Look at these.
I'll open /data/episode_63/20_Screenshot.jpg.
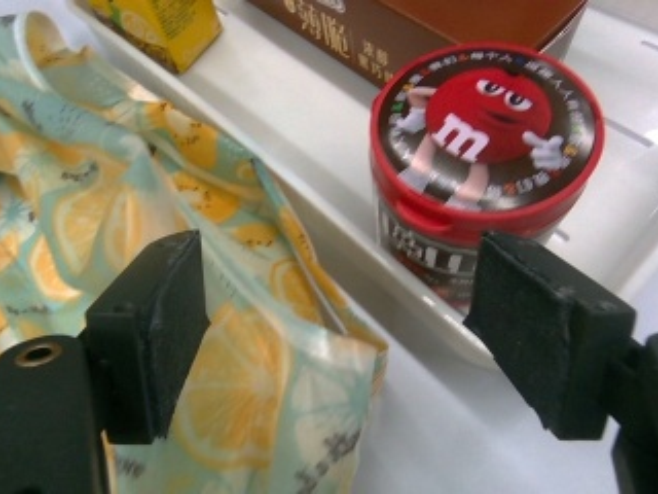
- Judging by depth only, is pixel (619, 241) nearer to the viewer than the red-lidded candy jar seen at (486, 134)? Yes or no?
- no
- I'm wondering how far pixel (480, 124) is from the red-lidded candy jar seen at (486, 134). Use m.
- ~0.004 metres
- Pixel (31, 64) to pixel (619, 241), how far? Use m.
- ~0.247 metres
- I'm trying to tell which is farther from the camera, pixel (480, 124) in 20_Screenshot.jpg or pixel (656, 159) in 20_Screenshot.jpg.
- pixel (656, 159) in 20_Screenshot.jpg
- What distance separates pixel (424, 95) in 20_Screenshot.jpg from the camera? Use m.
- ~0.134 metres
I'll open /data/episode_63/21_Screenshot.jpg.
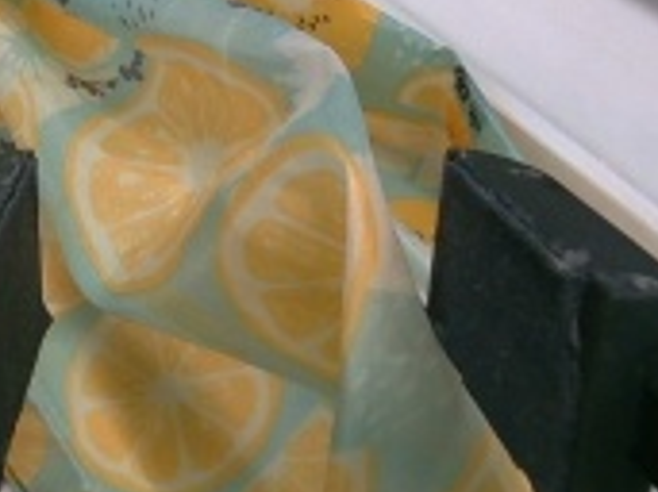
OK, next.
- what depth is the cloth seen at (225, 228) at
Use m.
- ~0.128 metres
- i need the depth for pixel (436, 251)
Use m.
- ~0.102 metres
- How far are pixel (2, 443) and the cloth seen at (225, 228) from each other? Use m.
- ~0.058 metres
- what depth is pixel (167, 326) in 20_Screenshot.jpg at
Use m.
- ~0.075 metres
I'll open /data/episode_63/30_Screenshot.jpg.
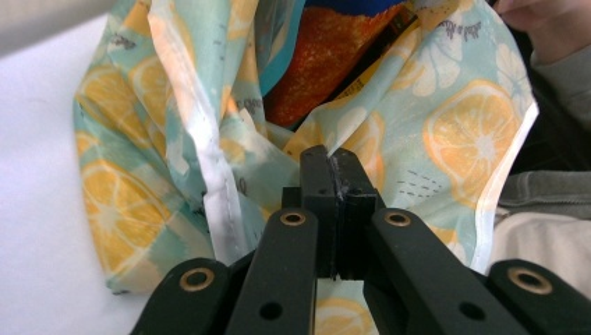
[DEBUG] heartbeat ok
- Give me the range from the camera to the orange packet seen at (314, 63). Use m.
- ~0.134 metres
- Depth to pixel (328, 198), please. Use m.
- ~0.080 metres
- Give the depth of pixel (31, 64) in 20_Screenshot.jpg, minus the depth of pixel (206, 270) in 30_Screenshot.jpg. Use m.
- 0.109 metres
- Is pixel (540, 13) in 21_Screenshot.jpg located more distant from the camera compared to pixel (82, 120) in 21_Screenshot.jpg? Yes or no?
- yes
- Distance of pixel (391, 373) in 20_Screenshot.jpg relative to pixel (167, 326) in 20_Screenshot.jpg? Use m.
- ~0.122 metres
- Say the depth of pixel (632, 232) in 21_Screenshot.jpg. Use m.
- ~0.164 metres
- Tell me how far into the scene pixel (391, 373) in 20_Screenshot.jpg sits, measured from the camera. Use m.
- ~0.178 metres
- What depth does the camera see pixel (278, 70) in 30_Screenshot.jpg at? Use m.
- ~0.119 metres
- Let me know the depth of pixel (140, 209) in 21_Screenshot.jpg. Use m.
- ~0.147 metres
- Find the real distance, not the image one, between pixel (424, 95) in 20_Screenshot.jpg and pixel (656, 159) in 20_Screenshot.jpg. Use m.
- ~0.135 metres
